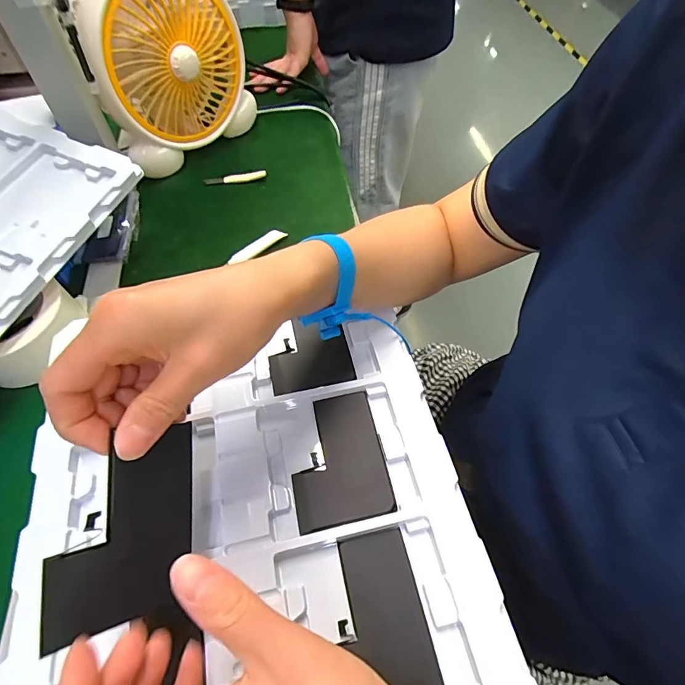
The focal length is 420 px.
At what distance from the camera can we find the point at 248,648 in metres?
0.156

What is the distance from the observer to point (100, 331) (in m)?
0.185

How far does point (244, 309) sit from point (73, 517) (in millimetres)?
192

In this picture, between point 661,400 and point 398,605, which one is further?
point 398,605

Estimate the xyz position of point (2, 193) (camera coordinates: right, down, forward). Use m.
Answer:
(-0.347, -0.152, 0.429)

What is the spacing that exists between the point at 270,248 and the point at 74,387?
14.32 inches

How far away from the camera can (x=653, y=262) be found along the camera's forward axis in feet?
0.705

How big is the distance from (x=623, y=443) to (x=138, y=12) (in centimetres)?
62.3

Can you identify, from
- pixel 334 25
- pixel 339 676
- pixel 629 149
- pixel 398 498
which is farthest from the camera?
pixel 334 25

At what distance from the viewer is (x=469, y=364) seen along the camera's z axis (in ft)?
2.023

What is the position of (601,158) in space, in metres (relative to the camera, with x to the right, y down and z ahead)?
(0.148, -0.106, 0.241)

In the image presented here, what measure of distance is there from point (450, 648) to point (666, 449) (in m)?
0.158

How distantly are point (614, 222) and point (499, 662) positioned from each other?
0.249 metres

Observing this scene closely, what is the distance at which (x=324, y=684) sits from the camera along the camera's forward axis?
15.1 cm

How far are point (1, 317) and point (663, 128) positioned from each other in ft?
1.619

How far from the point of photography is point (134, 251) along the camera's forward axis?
1.733 feet

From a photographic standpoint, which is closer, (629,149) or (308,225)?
(629,149)

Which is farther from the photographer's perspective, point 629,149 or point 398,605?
point 398,605

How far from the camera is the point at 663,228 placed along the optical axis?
0.210 meters

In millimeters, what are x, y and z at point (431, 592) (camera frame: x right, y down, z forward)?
(54, 151, 254)

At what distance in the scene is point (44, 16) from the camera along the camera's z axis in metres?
0.399

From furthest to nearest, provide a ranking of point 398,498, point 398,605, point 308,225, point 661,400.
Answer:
point 308,225 > point 398,498 > point 398,605 > point 661,400

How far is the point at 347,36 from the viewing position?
0.771 meters
